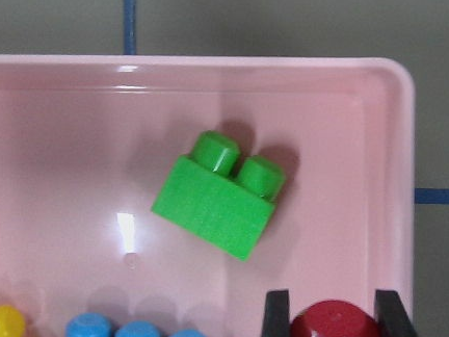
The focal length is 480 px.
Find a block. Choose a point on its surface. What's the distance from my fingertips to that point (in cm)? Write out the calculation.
Where the fingertips would meet: at (331, 320), depth ≈ 16.0 cm
Block: at (226, 208), depth ≈ 28.2 cm
Forward = object depth - fingertip depth = 28.2 - 16.0 = 12.2 cm
Right of the fingertips ≈ -5.3 cm
Down from the fingertips ≈ -2.2 cm
Total distance = √(forward² + right² + down²) = √(12.2² + (-5.3)² + (-2.2)²) = 13.5 cm
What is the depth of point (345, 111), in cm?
30.7
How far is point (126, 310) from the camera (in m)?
0.322
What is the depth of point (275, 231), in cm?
31.4
